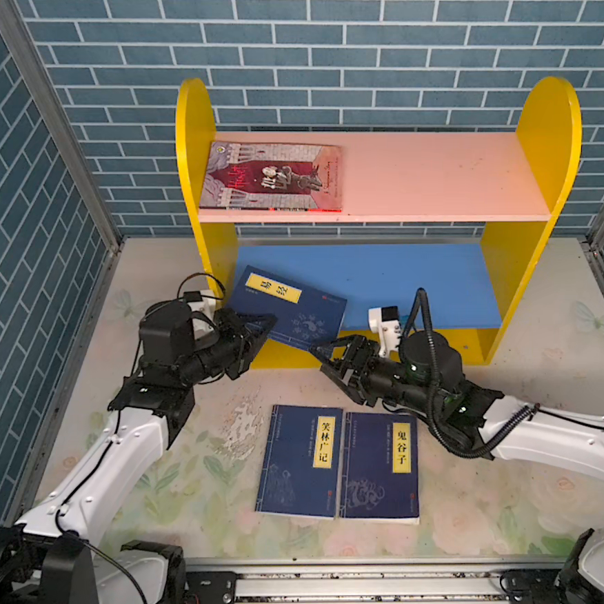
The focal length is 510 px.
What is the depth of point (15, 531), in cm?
42.4
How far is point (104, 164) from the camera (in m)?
1.130
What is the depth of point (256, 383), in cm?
99.5
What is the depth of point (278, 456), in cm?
88.2
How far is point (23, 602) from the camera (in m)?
0.433
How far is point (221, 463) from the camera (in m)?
0.892
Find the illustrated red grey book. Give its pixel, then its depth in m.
(276, 177), 0.741 m
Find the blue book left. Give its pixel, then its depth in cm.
(300, 460), 87.2 cm
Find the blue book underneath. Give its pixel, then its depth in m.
(380, 482), 0.856 m
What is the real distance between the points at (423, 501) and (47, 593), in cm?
59.5
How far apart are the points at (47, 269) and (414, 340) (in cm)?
77.5
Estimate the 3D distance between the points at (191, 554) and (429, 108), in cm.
91.6
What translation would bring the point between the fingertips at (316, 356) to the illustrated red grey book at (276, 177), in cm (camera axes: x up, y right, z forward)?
26.8, -5.8, -4.5
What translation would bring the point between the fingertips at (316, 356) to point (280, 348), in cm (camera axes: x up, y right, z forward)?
1.2, -5.8, 0.9
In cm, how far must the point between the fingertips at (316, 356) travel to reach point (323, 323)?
7.3
